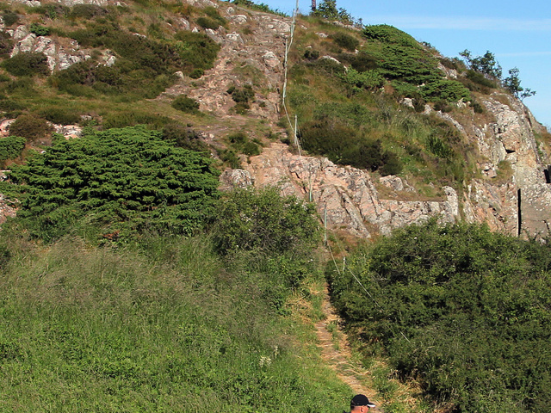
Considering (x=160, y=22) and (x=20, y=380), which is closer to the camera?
(x=20, y=380)

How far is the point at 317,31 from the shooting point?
32228 mm

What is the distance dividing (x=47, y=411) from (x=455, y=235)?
426 inches

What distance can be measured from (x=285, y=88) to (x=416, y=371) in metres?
15.1

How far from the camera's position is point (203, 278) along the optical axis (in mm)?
15528

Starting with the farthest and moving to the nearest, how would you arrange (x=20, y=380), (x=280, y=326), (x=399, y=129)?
(x=399, y=129), (x=280, y=326), (x=20, y=380)

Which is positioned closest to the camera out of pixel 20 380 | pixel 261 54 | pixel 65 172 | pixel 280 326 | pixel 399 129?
pixel 20 380

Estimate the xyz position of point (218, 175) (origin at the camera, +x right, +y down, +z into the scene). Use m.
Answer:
(-1.45, -0.80, 19.53)

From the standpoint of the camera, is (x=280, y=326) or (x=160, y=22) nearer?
(x=280, y=326)

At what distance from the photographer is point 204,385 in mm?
10423

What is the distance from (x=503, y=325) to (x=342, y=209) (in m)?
7.04

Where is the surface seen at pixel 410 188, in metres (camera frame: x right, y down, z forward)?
(4.00, -0.52, 21.37)

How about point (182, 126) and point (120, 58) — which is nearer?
point (182, 126)

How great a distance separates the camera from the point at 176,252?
54.6 feet

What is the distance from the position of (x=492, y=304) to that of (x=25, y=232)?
34.0 ft

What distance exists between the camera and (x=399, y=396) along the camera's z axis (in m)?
12.6

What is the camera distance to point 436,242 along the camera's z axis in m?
16.5

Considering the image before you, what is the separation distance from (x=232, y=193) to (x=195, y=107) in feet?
21.2

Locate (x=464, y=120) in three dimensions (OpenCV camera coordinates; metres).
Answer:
(6.89, -3.14, 26.16)

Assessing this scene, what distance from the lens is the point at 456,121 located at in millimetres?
25987

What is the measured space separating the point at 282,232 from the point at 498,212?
30.1ft

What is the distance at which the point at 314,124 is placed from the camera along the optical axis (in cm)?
2352

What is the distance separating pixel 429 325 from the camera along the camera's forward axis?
1425 centimetres
